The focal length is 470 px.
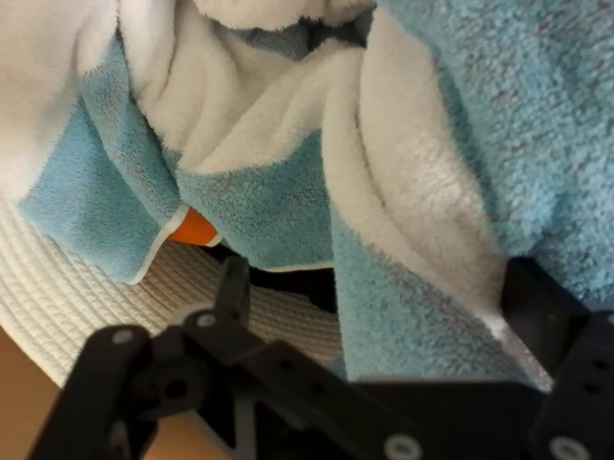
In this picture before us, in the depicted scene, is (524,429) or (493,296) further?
(493,296)

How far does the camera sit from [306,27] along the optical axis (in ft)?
0.889

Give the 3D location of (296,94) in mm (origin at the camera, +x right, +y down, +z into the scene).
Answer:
(-6, -72, 250)

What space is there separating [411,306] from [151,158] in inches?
7.92

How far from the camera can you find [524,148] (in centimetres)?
13.9

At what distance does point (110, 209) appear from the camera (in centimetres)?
32.3

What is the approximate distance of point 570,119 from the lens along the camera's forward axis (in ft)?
0.441

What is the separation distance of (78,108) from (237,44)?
0.105 m

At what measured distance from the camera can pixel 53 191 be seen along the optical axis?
0.953 ft

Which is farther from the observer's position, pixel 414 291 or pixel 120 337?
pixel 414 291

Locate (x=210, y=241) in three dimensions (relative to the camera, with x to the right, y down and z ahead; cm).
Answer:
(-7.3, 0.9, 35.3)

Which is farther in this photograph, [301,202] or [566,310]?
[301,202]

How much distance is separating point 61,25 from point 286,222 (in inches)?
6.26

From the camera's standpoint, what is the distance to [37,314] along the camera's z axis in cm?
31.6

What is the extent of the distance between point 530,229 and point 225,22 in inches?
7.20

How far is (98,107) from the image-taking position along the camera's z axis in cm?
26.9

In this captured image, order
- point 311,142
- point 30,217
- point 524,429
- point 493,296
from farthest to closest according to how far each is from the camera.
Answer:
point 30,217 > point 311,142 > point 493,296 > point 524,429

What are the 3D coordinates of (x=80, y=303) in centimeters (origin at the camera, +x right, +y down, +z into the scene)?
(-16.5, 5.4, 33.8)

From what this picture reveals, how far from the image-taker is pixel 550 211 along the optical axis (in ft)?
0.475

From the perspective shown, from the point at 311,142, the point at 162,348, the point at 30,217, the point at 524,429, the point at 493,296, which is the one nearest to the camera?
the point at 524,429

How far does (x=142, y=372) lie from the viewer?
0.105 metres

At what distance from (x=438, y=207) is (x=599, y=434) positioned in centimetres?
9.1

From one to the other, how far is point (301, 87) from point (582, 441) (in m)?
0.211
